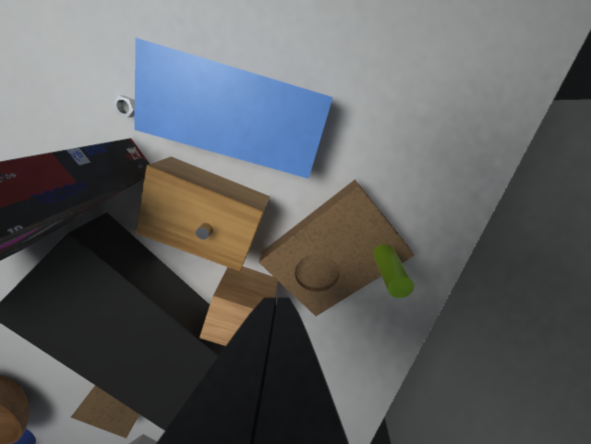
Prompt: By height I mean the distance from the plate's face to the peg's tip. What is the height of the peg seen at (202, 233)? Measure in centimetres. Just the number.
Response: 0.6

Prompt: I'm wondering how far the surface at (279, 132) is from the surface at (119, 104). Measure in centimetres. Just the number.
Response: 9.2

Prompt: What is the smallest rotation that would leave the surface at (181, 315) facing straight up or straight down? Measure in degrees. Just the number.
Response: 90

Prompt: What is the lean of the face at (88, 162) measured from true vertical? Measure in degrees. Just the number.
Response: 0

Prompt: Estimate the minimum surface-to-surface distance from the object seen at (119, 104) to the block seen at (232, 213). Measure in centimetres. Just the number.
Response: 2.8

